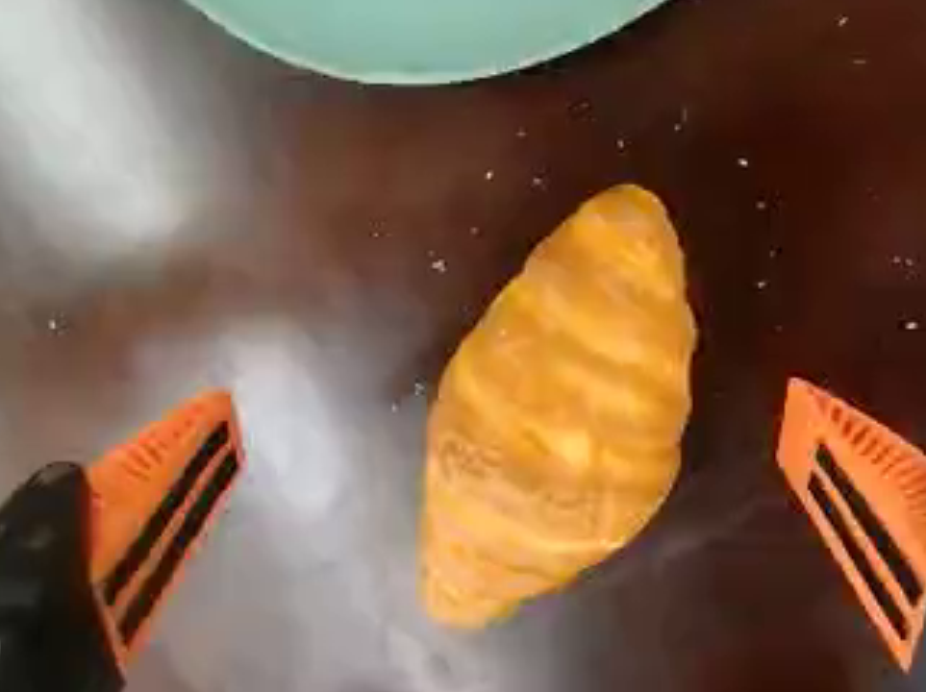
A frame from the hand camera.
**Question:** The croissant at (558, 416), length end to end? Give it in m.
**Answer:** 0.11 m

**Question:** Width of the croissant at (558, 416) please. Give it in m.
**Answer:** 0.07 m

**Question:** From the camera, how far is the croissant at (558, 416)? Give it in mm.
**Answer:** 170 mm

